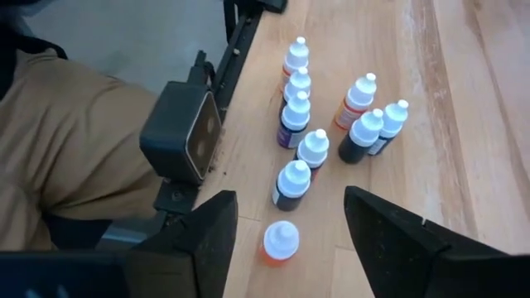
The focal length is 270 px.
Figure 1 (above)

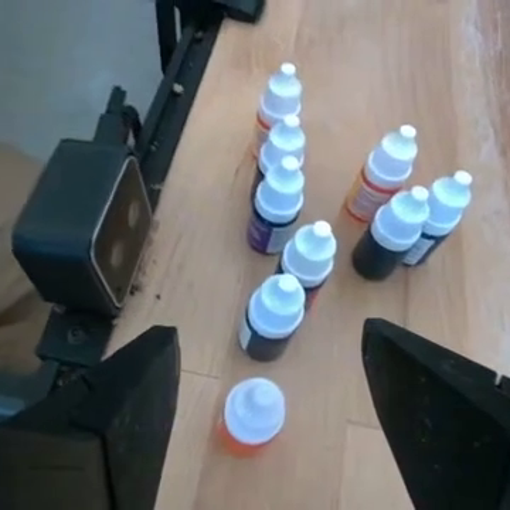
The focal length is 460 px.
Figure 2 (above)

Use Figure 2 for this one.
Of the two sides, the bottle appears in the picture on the right.
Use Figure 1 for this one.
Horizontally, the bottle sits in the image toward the right.
